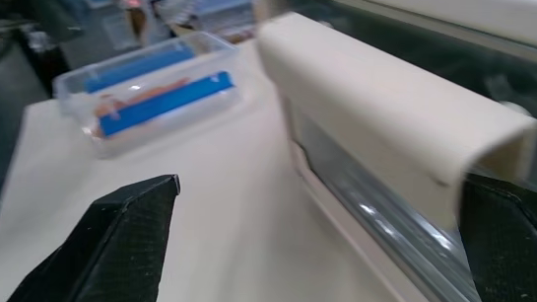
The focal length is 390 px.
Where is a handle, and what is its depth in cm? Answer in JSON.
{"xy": [380, 112], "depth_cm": 10.3}
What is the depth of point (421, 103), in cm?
9.6
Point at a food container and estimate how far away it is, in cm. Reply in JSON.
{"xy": [155, 96], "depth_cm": 42.2}
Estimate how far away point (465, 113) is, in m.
0.09
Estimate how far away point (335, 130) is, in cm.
13.6
